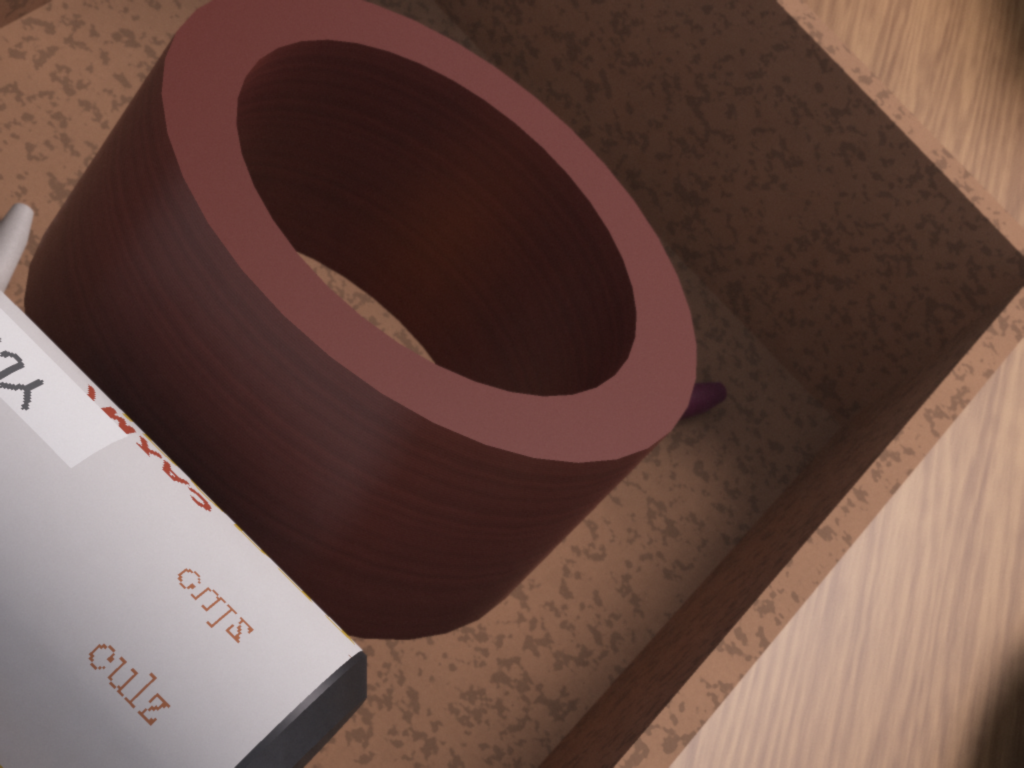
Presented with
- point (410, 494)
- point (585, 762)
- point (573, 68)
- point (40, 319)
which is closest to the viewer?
point (410, 494)

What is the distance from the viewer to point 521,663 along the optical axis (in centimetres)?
41.6

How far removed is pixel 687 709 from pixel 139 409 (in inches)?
4.03

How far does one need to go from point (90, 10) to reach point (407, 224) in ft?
0.362

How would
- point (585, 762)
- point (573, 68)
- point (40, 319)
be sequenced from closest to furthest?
point (40, 319), point (585, 762), point (573, 68)

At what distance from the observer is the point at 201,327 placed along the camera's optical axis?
29.8 centimetres

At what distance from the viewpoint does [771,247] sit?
47.5 centimetres

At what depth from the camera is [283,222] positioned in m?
0.379

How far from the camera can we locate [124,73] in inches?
17.39

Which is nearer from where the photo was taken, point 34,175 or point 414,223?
point 414,223

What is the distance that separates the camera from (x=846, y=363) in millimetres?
480

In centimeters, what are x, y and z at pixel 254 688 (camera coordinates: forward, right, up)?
(26.3, -3.3, -3.9)

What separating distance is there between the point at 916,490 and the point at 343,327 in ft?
0.778

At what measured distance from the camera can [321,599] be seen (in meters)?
0.319

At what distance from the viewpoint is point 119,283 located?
30.8 cm

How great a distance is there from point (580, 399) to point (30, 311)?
89mm

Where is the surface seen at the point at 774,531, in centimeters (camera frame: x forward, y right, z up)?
(42.0, 5.3, -3.0)

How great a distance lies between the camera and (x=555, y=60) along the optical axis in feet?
1.588

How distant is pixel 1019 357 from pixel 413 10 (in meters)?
0.182

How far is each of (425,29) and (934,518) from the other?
0.198 metres

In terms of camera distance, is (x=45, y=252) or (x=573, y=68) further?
(x=573, y=68)

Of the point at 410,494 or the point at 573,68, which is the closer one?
the point at 410,494

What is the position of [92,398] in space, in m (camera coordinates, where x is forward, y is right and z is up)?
(0.282, -0.057, -0.002)
